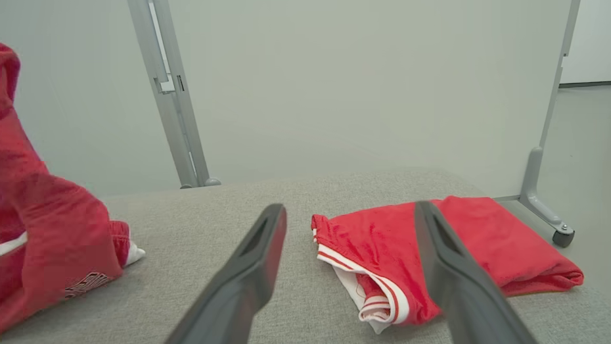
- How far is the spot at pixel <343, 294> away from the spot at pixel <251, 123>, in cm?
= 61.7
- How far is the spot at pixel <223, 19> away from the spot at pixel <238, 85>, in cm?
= 14.3
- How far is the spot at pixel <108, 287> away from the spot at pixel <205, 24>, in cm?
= 60.6
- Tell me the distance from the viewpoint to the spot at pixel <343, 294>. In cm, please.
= 28.5
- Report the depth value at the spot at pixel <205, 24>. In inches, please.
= 29.2
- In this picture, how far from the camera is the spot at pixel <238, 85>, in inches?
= 31.3
